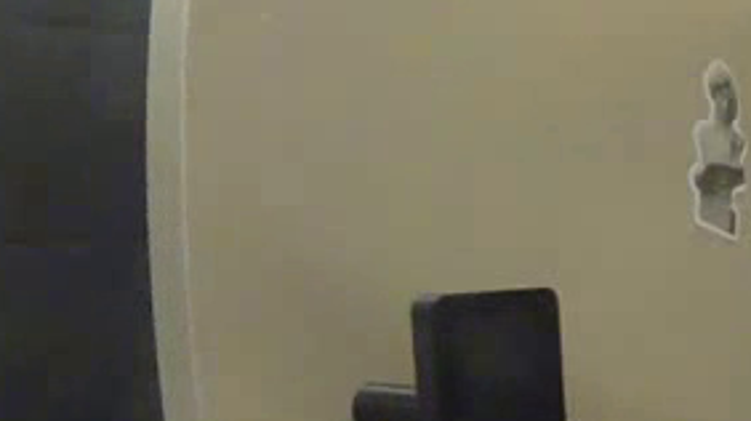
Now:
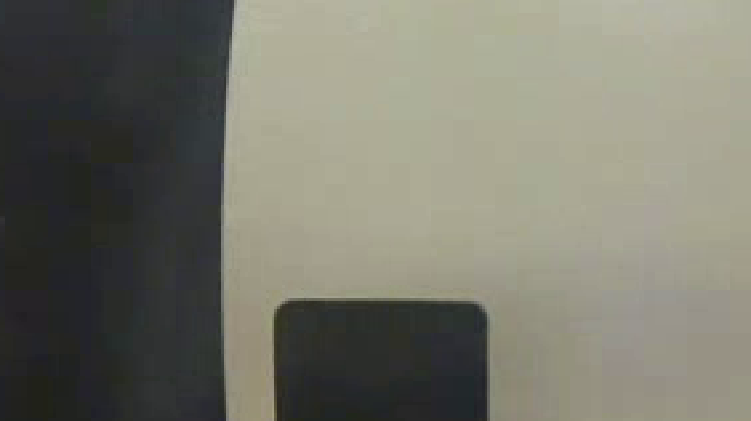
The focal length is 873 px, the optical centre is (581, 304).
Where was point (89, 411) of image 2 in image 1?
[155, 392]
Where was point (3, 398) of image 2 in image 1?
[89, 385]
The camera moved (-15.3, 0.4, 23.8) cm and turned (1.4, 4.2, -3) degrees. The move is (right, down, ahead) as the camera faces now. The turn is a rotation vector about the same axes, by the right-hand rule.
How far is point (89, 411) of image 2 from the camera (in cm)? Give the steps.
Same point in image 1: (155, 392)
Lens distortion: too large to triangulate
Estimated depth ≈ 79.2 cm
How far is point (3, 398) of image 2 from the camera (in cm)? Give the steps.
Same point in image 1: (89, 385)
Lens distortion: too large to triangulate
Estimated depth ≈ 72.8 cm
